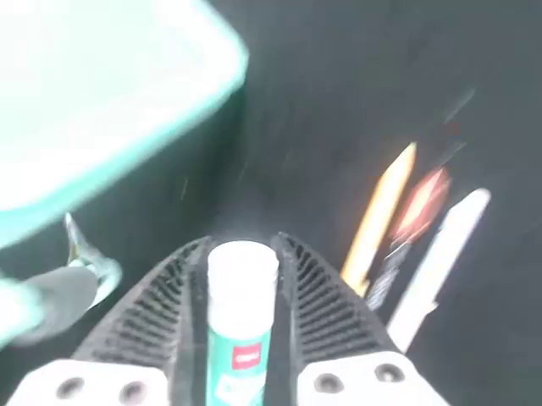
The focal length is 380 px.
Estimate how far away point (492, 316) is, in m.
0.26
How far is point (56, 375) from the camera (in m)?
0.07
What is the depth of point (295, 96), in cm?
26.1
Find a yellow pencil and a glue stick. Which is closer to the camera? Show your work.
Yellow pencil: at (388, 189), depth ~ 26.2 cm
Glue stick: at (243, 266), depth ~ 11.6 cm
Comparison: 11.6 < 26.2
Closer to the camera: glue stick
